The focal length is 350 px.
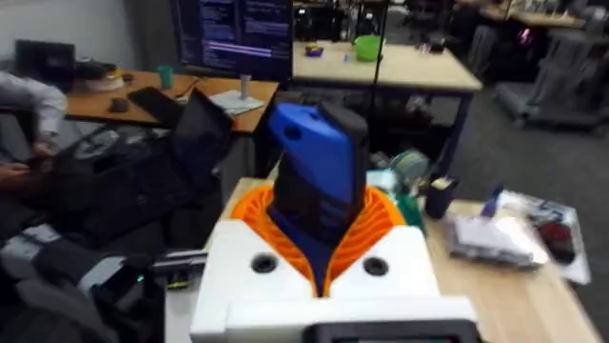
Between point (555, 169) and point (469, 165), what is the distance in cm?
71.8

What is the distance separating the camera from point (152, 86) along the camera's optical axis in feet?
6.108

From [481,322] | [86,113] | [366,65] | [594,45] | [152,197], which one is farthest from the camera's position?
[594,45]

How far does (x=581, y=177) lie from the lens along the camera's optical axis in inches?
110.12

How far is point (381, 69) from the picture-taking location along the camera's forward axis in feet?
7.760

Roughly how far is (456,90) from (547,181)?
1.255m

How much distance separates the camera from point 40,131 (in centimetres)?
146.8

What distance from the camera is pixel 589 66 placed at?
3453 mm

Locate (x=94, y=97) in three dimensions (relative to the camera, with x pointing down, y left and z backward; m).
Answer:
(-0.351, 1.085, -1.767)

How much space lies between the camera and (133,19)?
10.818 ft

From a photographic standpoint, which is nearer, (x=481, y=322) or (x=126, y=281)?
(x=126, y=281)

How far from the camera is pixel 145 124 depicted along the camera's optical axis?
154.8 centimetres

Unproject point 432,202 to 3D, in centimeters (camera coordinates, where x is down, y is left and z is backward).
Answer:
(8.9, -30.8, -86.6)

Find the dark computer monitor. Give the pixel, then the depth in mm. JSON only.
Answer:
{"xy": [233, 34], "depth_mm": 1584}

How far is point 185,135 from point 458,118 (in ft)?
5.946

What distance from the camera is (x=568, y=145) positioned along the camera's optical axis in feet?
10.635

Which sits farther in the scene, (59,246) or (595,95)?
(595,95)

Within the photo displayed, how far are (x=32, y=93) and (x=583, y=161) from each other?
3.887 m
